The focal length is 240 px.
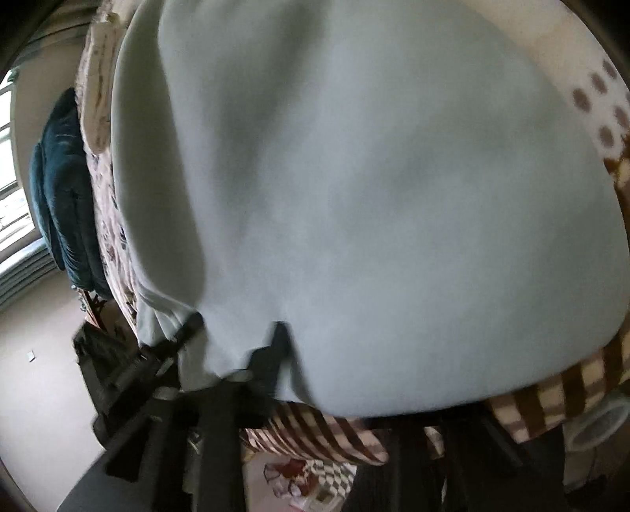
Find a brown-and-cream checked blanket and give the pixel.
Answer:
(551, 394)

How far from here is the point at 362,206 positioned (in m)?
0.092

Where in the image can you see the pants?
[374,197]

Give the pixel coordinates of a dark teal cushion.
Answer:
(62,189)

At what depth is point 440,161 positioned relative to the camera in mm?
70
